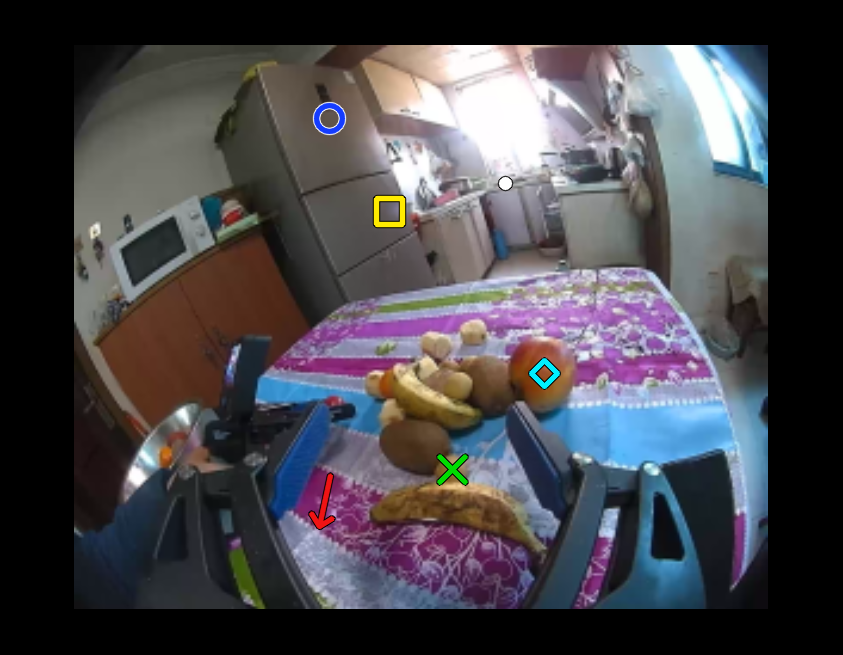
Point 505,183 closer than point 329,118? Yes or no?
no
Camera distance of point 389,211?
45.4 inches
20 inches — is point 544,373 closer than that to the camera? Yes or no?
yes
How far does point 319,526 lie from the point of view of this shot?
7.3 inches
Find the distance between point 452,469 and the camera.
7.2 inches
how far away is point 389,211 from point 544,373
45.5 inches
